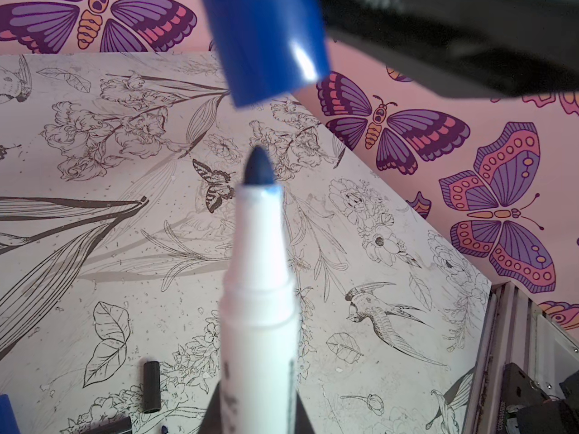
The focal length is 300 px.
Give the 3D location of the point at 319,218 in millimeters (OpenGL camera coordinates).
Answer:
(43, -3, -485)

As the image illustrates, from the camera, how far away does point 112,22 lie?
0.466m

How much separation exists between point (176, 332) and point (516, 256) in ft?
2.108

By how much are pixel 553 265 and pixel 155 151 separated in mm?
705

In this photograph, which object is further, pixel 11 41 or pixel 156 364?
pixel 11 41

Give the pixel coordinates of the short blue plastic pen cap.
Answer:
(263,29)

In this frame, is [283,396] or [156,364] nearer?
[283,396]

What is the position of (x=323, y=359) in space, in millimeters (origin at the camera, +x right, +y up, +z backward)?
(35, -147, -339)

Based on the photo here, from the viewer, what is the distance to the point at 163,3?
20.26 inches

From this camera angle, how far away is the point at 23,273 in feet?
0.781

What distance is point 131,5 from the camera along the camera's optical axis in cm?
47.3

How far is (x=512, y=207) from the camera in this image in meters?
0.608

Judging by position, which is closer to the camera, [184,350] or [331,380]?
[184,350]

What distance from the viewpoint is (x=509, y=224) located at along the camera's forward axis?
0.621 metres

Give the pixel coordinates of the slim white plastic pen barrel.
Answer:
[258, 335]

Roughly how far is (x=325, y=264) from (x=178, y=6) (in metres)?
0.498

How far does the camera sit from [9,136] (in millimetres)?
305

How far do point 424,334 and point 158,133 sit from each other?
18.09 inches

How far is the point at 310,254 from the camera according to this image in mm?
428
